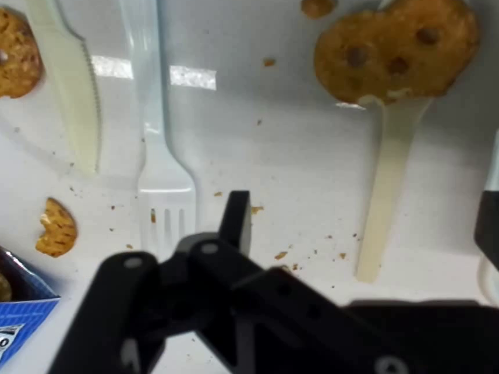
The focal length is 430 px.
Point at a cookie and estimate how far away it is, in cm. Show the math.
Location: (393, 52)
Edge pixels: (321, 84), (476, 23)
Apparent size = √((476 - 321)² + (84 - 23)²) = 167 px
Actual size ≈ 6.0 cm
Depth = focal length × actual size / apparent size = 430 × 6.0 / 167 = 15.4 cm
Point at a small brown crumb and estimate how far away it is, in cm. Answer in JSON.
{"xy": [318, 3], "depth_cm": 16.4}
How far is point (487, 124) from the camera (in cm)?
18.5
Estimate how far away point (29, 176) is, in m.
0.20
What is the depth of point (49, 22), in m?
0.17
